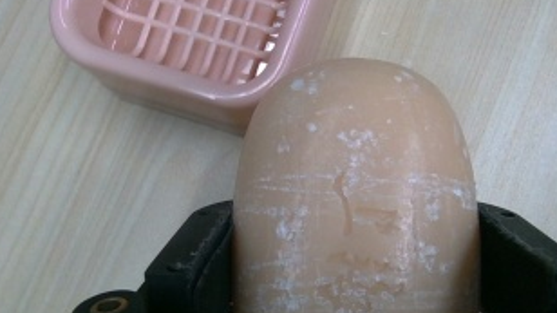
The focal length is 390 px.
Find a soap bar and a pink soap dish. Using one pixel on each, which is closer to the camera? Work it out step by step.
Soap bar: pixel (357, 223), depth: about 7.4 cm
Pink soap dish: pixel (190, 47), depth: about 14.8 cm
Depths: 7.4 < 14.8
Closer to the camera: soap bar
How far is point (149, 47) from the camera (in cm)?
14.8
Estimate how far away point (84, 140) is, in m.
0.159
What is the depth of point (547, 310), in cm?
6.8
